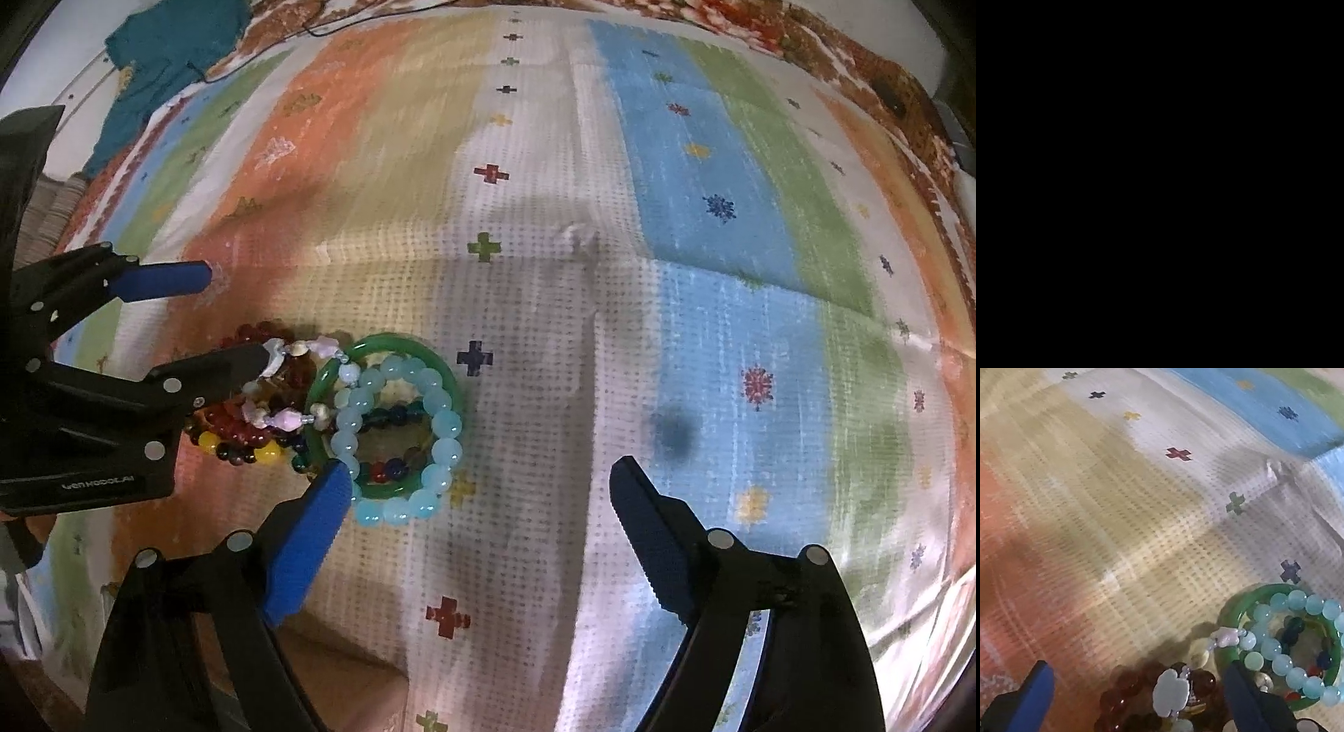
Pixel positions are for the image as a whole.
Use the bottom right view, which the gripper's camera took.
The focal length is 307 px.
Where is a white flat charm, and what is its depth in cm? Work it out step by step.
Location: (1172, 693)
Endpoints: (1153, 687), (1187, 701)
Size in the image = sqrt((1187 - 1153)^2 + (701 - 687)^2) = 37 px
True size ≈ 1.7 cm
Distance = focal length * true size / size in the image = 307 * 1.7 / 37 = 14.1 cm
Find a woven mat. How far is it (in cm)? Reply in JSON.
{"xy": [1083, 485], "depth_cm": 19.5}
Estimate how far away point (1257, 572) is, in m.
0.171
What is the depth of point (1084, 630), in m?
0.160
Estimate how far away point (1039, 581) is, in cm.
16.9
